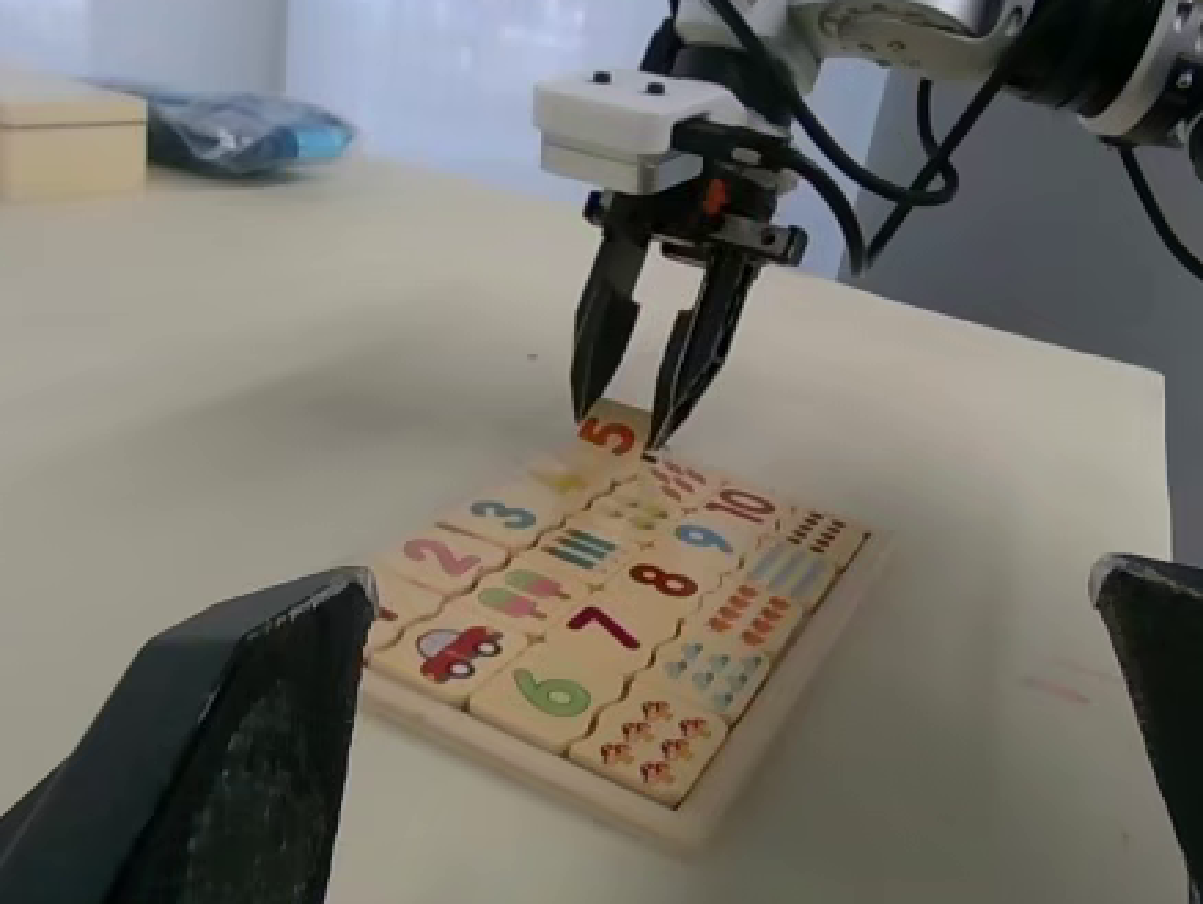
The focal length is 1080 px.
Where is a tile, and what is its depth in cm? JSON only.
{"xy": [652, 740], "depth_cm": 25.6}
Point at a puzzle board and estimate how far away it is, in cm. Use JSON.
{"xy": [611, 630], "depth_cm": 29.5}
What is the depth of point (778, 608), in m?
0.33
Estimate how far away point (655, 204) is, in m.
0.38
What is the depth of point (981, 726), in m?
0.29
